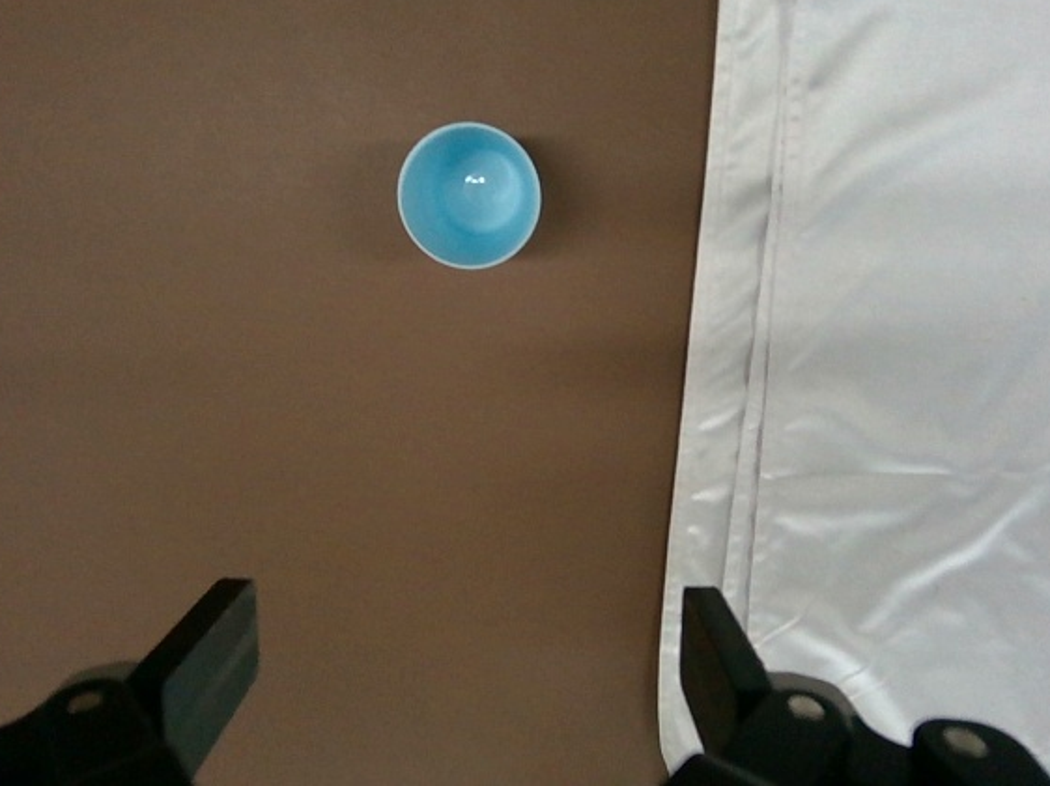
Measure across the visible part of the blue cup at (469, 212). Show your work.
True size ≈ 7.7 cm
Edges: (469, 124), (469, 267)
Size in pixels = 267 - 124 = 143 px
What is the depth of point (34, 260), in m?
0.48
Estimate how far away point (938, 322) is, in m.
0.47
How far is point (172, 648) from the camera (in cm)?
12.1
